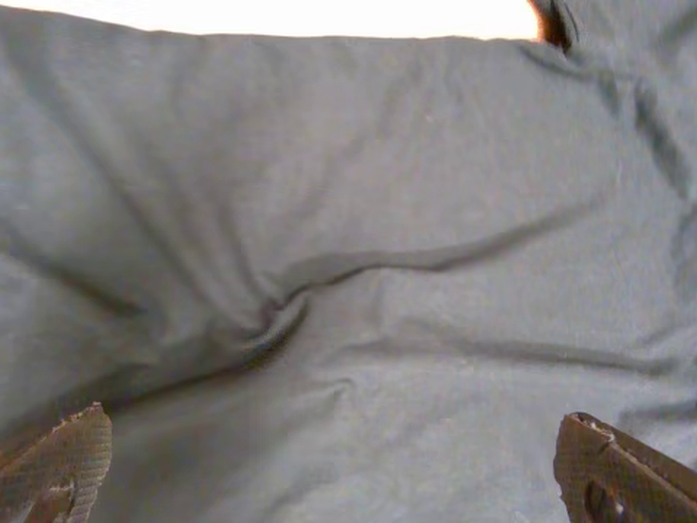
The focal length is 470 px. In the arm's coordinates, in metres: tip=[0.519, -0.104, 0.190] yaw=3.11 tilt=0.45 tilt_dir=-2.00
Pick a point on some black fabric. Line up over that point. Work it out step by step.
Black fabric: at (355, 249)
Spot straight below the gripper: (274, 304)
Gap right in the picture ≈ 0.050 m
Gap up in the picture ≈ 0.034 m
Picture right, in the arm's axes = (cos(yaw), sin(yaw)) = (cos(3.11), sin(3.11)) = (-1.000, 0.032)
Picture up, in the arm's axes = (-sin(yaw), cos(yaw)) = (-0.032, -1.000)
Move = gap right × picture right + gap up × picture up = 0.050 × (-1.000, 0.032) + 0.034 × (-0.032, -1.000) = (-0.051, -0.032) m
New position = tip + move = (0.519, -0.104) + (-0.051, -0.032) = (0.468, -0.136) m
Length of the move = √((-0.051)² + (-0.032)²) = 0.060 m
Already lined up (within 0.02 m)? 0.060 ≥ 0.02, so no
